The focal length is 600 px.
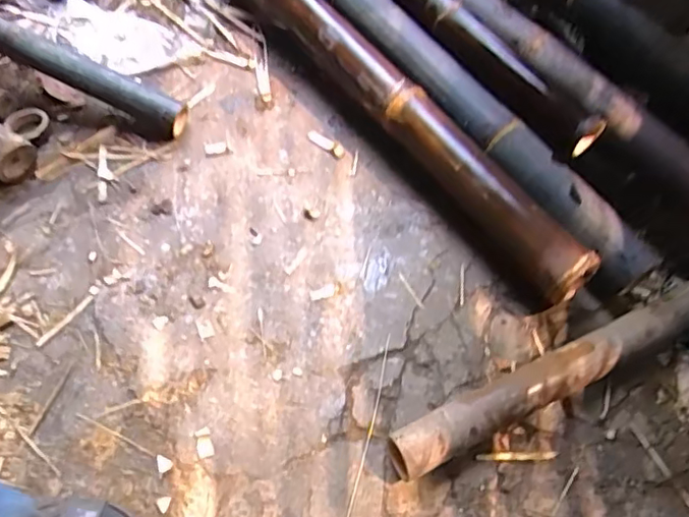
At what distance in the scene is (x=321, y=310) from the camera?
1.014m

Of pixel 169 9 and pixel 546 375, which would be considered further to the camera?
pixel 169 9

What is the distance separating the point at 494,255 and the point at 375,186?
0.869ft

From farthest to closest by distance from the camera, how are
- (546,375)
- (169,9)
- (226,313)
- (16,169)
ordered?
(169,9)
(16,169)
(226,313)
(546,375)

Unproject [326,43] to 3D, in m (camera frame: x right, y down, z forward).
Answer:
(-0.036, -0.429, 1.201)

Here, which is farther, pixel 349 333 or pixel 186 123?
pixel 186 123

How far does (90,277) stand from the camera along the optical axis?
105.5cm

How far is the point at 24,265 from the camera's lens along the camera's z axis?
3.484 ft

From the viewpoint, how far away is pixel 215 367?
96.1 cm

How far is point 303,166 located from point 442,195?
279mm

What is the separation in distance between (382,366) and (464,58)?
621mm

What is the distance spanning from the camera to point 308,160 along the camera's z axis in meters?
1.186

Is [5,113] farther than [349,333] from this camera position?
Yes

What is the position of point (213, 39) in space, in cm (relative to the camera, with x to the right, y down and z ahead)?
(-30.0, -50.1, 138.0)

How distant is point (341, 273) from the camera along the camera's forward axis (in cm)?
105.2

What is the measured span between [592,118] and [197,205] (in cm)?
72.4

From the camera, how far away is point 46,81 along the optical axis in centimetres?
126.7

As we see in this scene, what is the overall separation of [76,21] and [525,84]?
1.014 metres

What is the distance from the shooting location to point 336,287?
103.7 centimetres

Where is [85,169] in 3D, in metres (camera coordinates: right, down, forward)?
(-0.501, -0.173, 1.176)

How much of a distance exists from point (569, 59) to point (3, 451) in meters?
1.143

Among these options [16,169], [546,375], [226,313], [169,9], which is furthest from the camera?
[169,9]

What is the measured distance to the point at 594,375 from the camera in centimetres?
91.5
